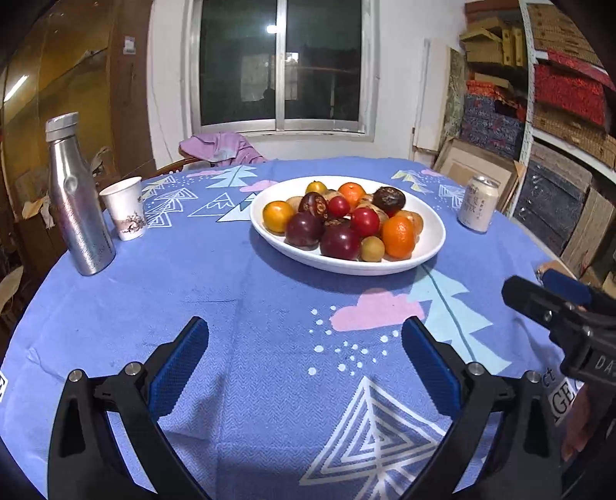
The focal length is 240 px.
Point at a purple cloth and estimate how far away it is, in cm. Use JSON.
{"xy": [223, 148], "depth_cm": 99.5}
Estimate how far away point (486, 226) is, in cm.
32.6
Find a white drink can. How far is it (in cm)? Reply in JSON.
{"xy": [480, 200], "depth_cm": 30.7}
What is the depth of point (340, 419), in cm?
12.7
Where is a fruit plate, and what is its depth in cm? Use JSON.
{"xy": [296, 190], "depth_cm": 37.6}
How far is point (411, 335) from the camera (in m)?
0.10
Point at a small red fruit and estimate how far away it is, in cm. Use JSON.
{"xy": [364, 219], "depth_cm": 24.0}
